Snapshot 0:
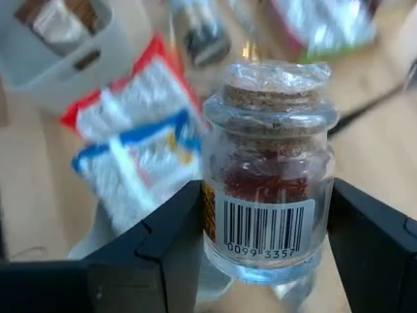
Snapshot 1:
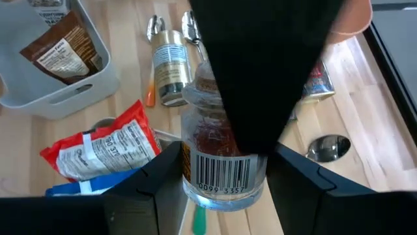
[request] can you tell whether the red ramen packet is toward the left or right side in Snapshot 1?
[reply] left
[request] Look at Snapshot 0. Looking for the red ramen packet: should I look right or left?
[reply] left
